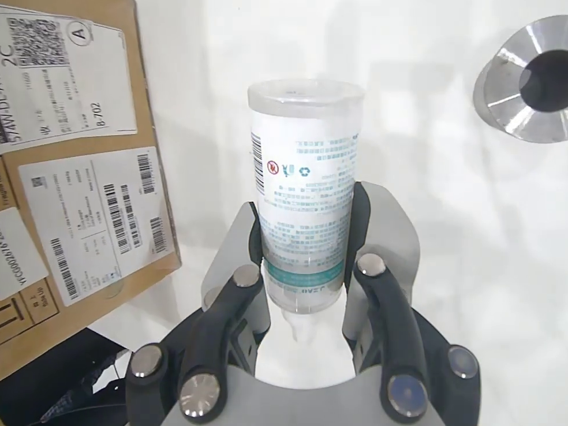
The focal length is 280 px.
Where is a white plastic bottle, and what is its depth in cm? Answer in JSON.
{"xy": [305, 127], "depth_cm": 7.9}
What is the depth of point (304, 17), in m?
0.157
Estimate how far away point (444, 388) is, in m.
0.062
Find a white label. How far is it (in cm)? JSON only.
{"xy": [100, 212], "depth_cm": 20.3}
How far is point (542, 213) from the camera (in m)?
0.136
